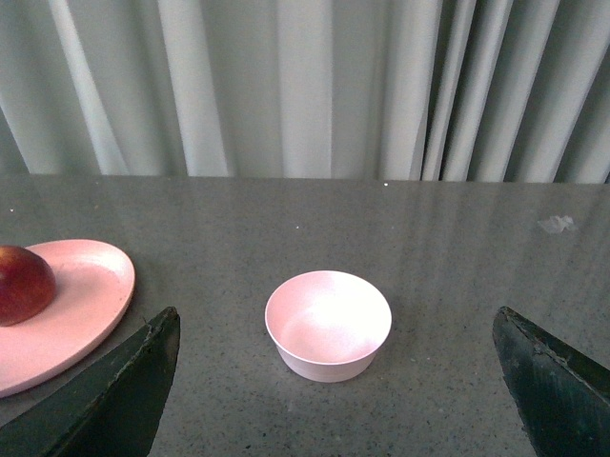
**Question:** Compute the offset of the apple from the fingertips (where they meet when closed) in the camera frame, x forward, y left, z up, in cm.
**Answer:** 30.4, 30.5, -3.7

